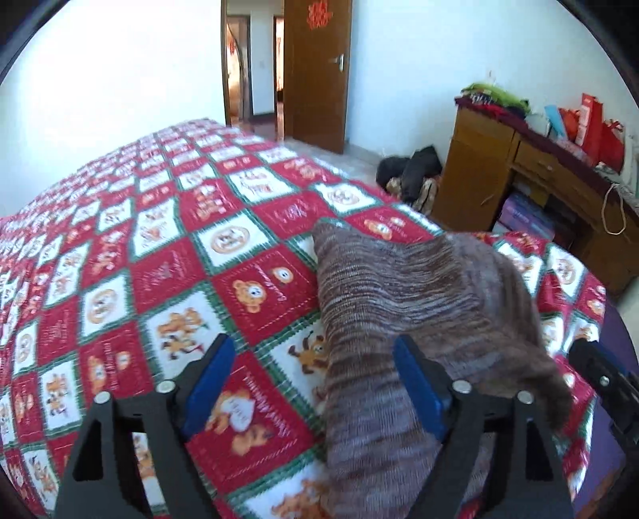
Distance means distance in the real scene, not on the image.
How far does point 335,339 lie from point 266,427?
0.084 m

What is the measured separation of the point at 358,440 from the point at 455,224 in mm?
1311

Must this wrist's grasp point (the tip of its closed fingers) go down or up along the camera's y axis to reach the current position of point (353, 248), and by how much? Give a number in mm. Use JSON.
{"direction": "up", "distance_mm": 57}

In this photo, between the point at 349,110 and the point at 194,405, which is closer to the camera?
the point at 194,405

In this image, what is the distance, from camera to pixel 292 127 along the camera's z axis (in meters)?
2.502

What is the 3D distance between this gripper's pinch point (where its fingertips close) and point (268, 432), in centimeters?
9.0

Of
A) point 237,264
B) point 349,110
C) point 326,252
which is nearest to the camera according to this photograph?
point 326,252

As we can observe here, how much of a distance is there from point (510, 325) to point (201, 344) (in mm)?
272

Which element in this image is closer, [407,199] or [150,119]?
[407,199]

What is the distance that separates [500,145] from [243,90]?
391.9 centimetres

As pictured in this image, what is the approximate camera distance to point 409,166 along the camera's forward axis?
1341mm

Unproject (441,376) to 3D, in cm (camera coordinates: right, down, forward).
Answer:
(4.7, 3.8, 7.4)

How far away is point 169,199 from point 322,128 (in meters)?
2.241

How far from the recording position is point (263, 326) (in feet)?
0.691

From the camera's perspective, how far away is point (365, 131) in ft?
6.211

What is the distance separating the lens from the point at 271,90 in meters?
3.312

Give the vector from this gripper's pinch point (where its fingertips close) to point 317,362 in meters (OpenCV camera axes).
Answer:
(0.004, 0.038, 0.058)

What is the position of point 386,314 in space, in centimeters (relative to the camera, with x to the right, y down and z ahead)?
(5.6, 3.2, 17.7)

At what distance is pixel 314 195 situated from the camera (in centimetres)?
36.0

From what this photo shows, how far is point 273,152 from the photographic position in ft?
1.743

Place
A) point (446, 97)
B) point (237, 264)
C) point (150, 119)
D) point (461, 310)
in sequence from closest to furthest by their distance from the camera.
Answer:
point (461, 310) < point (237, 264) < point (446, 97) < point (150, 119)

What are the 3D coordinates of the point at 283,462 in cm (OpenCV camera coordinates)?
(-2.0, 13.5, 13.5)

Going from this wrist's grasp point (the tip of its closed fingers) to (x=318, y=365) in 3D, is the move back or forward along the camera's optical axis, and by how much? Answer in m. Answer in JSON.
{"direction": "forward", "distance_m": 0.056}

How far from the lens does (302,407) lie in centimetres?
16.4

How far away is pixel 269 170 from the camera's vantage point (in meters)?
0.448

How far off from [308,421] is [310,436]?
0.47 inches

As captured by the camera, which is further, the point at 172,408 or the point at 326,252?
the point at 326,252
